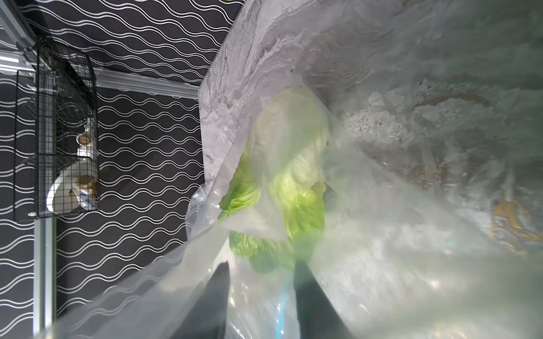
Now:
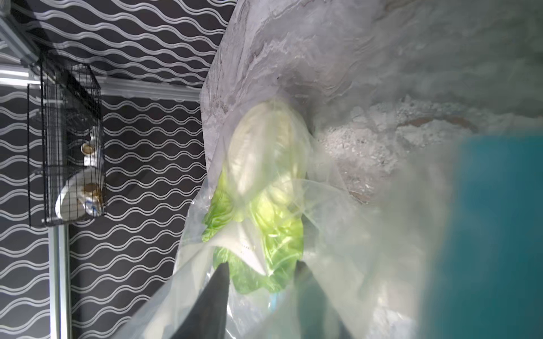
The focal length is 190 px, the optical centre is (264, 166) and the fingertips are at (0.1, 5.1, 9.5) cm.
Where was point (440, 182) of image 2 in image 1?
[456, 152]
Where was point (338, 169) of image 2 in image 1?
[356, 150]
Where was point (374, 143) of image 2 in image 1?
[392, 123]
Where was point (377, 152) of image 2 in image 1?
[394, 132]
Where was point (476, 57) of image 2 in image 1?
[488, 43]
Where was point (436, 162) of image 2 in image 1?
[452, 134]
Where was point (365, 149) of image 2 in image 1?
[383, 130]
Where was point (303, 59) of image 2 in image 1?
[319, 51]
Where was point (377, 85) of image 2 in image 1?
[396, 71]
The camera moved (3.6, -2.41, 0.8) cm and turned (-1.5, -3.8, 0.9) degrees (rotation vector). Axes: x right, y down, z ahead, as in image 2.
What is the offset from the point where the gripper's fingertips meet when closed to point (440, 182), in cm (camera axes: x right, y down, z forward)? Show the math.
Same point in image 1: (456, 152)
Lens distortion: small
Corrected for the turn = (456, 152) rotated by (1.5, 3.8, -0.9) degrees = (484, 142)
Shift in x = 484 − 440 = 44 px
Pixels from centre = 484 − 264 = 220 px
Depth = (focal length × move right − pixels from centre × move ahead) / shift = (190 × 3.6 − 220 × 0.8) / 44 = (684 − 176) / 44 = 508 / 44 = 11.5 cm
Right of the camera = (x − centre x) × depth / focal length = (440 − 264) × 11.5 / 190 = 10.7 cm
Down from the camera = (y − centre y) × depth / focal length = (182 − 166) × 11.5 / 190 = 1.0 cm
Offset = (right, down, depth) − fingertips = (10.7, 1.0, 11.5) − (0.1, 5.1, 9.5) = (10.6, -4.1, 2.0) cm
Between the fingers? no
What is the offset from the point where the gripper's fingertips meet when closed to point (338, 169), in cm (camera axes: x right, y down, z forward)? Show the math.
Same point in image 1: (356, 150)
Lens distortion: small
Corrected for the turn = (356, 150) rotated by (1.5, 3.8, -0.9) degrees = (372, 143)
Shift in x = 372 − 338 = 34 px
Pixels from centre = 372 − 264 = 108 px
Depth = (focal length × move right − pixels from centre × move ahead) / shift = (190 × 3.6 − 108 × 0.8) / 34 = (684 − 86.4) / 34 = 597.6 / 34 = 17.6 cm
Right of the camera = (x − centre x) × depth / focal length = (338 − 264) × 17.6 / 190 = 6.9 cm
Down from the camera = (y − centre y) × depth / focal length = (169 − 166) × 17.6 / 190 = 0.3 cm
Offset = (right, down, depth) − fingertips = (6.9, 0.3, 17.6) − (0.1, 5.1, 9.5) = (6.8, -4.8, 8.1) cm
Between the fingers? no
